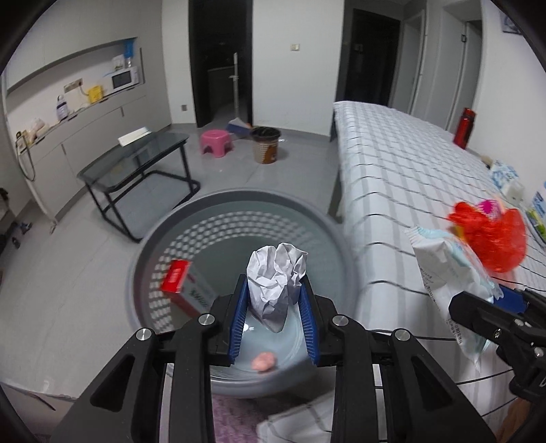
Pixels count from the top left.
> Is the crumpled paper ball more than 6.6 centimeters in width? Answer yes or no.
no
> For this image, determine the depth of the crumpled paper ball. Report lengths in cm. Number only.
10.5
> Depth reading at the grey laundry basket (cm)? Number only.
23.9
